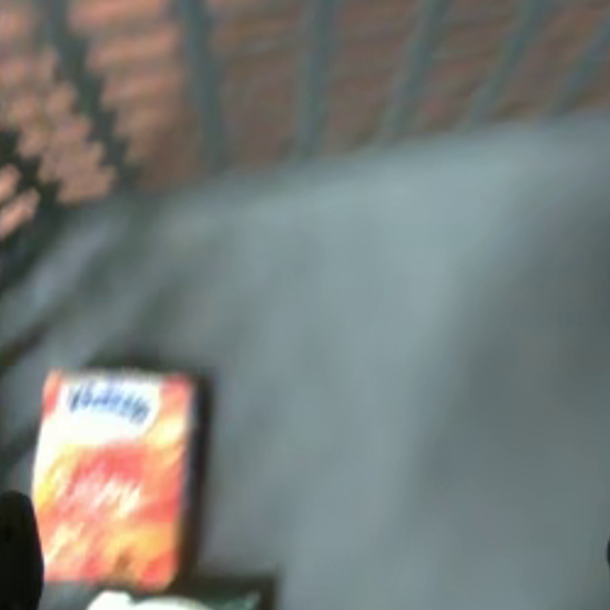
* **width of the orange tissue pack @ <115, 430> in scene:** 2.2 inches
